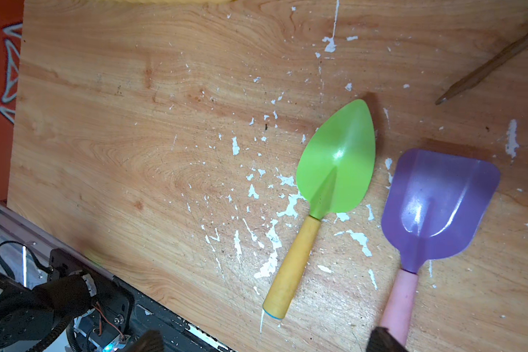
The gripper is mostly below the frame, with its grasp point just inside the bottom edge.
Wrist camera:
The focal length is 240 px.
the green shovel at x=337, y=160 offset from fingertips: Right: 7.0 cm, then up: 1.4 cm, then forward: 17.7 cm
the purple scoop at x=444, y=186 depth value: 20.8 cm
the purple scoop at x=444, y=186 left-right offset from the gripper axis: Right: 15.0 cm
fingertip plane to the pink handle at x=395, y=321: 9.0 cm
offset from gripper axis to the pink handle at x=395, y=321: Right: 11.5 cm, then down: 9.8 cm
